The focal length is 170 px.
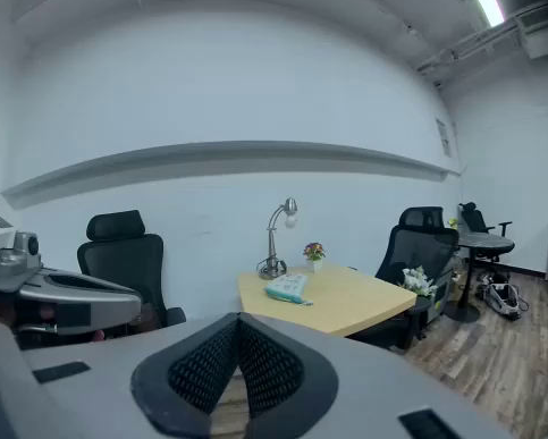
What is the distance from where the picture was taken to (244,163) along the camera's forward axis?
1102mm

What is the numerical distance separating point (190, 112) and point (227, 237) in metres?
0.800

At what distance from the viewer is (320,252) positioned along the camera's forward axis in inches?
35.19

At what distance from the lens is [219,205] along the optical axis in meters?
1.044

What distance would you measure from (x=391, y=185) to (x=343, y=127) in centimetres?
85.7

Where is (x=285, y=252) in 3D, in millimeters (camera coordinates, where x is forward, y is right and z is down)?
(1203, 83, 231)

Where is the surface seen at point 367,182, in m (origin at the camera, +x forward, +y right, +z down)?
(1.495, 0.844, -0.337)

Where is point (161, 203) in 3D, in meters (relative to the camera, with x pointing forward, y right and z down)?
(0.912, -0.689, -0.107)

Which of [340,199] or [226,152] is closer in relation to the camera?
[226,152]

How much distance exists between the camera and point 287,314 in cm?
50.3

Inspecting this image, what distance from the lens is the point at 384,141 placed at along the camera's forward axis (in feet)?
4.601

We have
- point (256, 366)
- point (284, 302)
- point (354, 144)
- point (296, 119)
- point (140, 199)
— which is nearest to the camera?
point (256, 366)

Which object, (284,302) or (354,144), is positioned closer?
(284,302)

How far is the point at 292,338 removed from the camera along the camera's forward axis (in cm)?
7.2

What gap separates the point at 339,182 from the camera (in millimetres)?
1380

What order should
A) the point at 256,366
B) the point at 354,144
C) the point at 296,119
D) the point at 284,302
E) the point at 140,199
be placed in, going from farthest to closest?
1. the point at 354,144
2. the point at 296,119
3. the point at 140,199
4. the point at 284,302
5. the point at 256,366

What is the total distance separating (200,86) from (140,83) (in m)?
0.392

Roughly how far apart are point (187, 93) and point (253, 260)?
114.4cm

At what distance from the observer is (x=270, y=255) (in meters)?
0.878

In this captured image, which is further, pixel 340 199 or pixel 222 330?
pixel 340 199

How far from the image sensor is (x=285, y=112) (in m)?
1.044

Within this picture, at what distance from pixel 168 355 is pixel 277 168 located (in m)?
1.215

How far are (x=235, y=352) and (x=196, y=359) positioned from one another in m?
0.042
